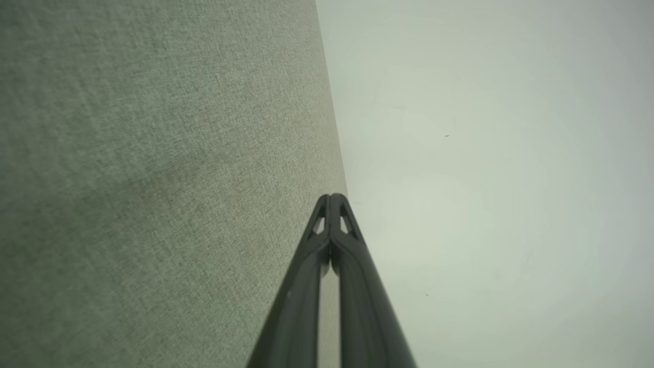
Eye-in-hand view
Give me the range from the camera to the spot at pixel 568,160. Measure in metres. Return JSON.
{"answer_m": 0.396}
